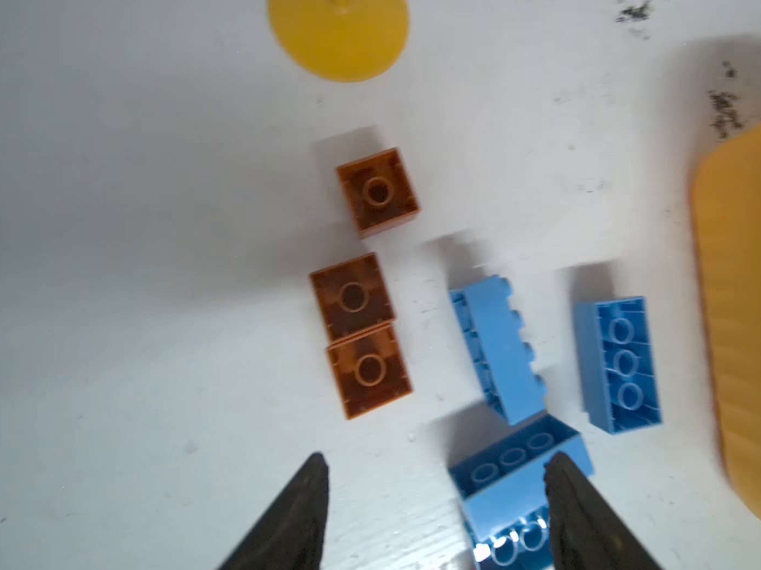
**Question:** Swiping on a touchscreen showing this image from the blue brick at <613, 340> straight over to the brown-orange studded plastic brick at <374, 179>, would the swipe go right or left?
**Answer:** Left.

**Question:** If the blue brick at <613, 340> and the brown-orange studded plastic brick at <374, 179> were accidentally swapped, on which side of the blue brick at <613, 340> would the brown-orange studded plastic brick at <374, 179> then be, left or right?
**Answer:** Right.

